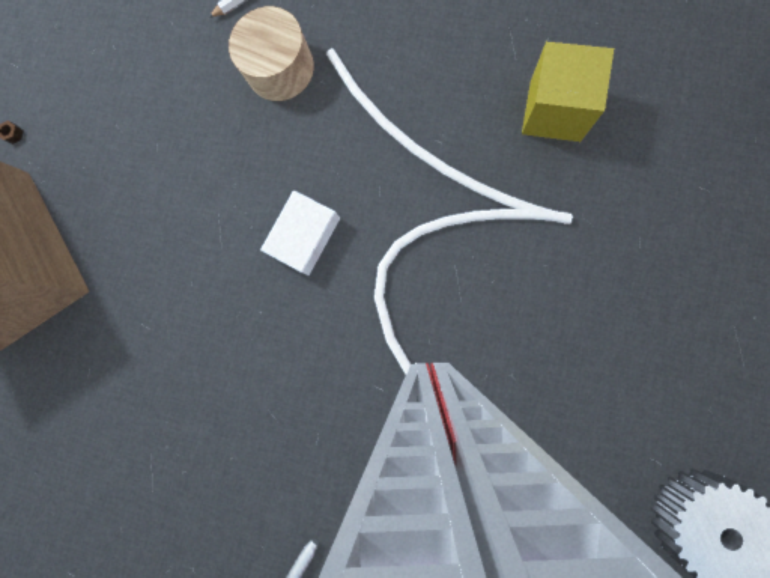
Say how the jaws should travel, in their own frame, to arrive at the gear. No need to be exact. 6 inches to the right, 4 inches down and 2 inches forward.
Work out how far the gripper fingertips are from the block at (301, 232). No need to be exact. Estimated at 6 inches.
How far left or right of the fingertips is the block at (567, 91)? No need to be exact. Roughly 3 inches to the right.
Would you need to slide right to line up with the cylinder? No.
What lateral offset separates the nut from the gripper's fingertips? No need to be exact. Should be 11 inches to the left.
